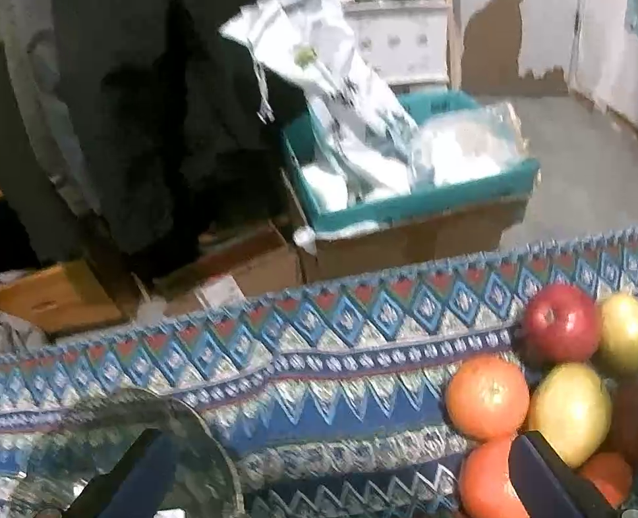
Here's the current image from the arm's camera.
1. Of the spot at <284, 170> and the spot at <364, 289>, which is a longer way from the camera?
spot at <284, 170>
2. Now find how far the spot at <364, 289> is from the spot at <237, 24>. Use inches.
14.1
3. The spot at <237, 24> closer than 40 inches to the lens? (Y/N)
Y.
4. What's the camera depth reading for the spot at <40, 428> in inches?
12.8
